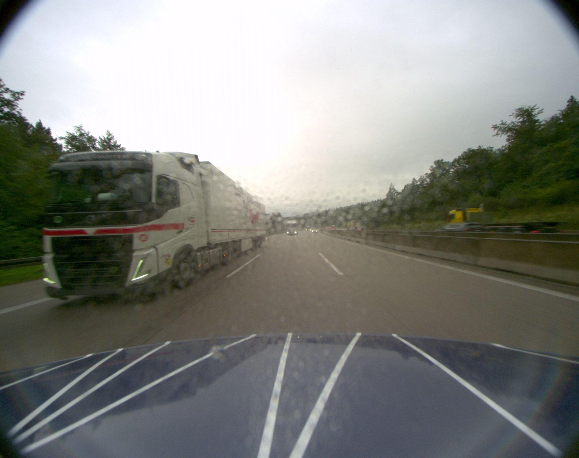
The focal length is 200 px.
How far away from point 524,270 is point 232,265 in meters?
10.3

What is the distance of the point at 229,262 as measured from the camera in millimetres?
9396

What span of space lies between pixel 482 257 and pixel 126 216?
1073cm

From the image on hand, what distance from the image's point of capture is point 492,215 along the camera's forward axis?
1964 cm

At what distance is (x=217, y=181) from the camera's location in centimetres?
797

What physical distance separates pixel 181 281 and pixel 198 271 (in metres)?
0.93

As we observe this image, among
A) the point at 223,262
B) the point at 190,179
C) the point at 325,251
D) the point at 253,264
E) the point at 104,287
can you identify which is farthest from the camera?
the point at 325,251

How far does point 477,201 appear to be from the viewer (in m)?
36.7

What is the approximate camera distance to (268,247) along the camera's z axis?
732 inches

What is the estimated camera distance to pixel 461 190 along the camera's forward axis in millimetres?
58151

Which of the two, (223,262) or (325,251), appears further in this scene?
(325,251)

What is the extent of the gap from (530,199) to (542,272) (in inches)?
1439

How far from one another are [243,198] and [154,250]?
25.3 ft

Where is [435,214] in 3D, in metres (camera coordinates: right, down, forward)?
(32.65, -3.70, 45.75)

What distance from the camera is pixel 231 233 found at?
955 cm

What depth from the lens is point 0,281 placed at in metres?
6.99

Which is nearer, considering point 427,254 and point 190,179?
point 190,179

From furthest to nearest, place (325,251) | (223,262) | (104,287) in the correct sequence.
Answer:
(325,251) → (223,262) → (104,287)

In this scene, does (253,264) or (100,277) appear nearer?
(100,277)

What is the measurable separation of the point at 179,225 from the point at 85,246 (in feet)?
6.11

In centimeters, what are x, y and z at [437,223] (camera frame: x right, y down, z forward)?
(3255, -184, 4506)

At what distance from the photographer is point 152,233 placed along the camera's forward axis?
4.44 m

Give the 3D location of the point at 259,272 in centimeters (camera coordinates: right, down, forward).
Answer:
(-123, 162, 808)
